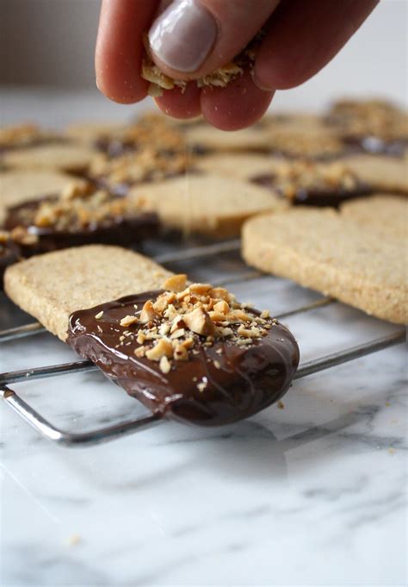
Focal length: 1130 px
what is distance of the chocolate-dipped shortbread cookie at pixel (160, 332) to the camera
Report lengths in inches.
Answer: 8.2
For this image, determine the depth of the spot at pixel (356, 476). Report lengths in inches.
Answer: 7.9
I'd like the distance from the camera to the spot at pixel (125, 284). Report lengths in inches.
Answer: 9.7
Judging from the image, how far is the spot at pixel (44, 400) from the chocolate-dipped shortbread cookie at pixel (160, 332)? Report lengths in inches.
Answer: 1.2
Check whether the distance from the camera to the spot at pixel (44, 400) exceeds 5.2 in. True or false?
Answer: True.
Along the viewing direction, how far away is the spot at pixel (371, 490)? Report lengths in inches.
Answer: 7.8
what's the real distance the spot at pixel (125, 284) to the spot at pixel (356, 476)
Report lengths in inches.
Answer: 2.8
